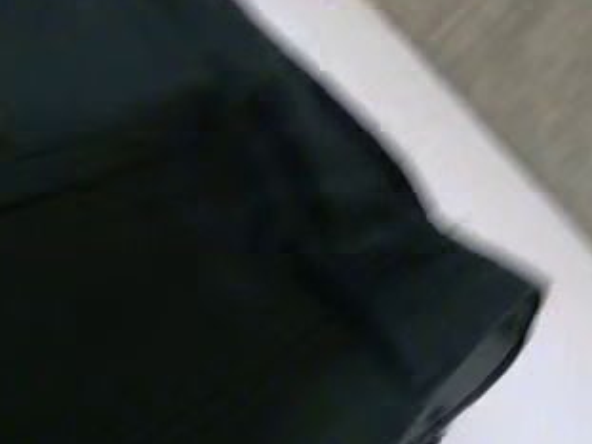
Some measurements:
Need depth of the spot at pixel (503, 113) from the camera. 0.593 meters
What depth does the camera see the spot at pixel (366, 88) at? 0.526 meters
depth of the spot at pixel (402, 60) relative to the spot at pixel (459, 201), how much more 0.097 meters
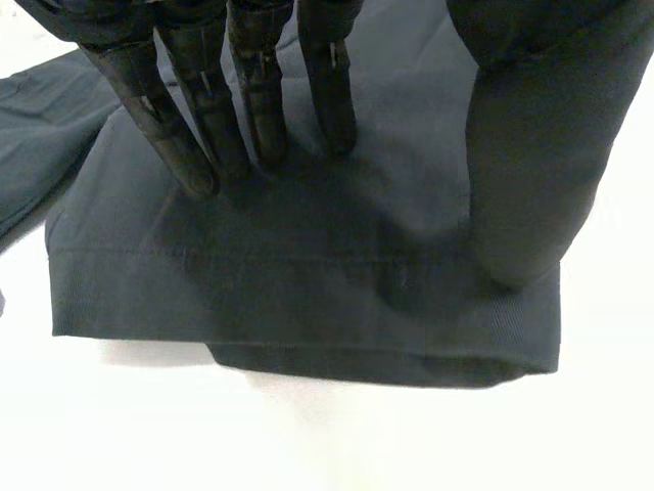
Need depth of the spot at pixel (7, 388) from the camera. 0.267 meters
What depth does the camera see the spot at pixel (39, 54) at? 0.563 meters
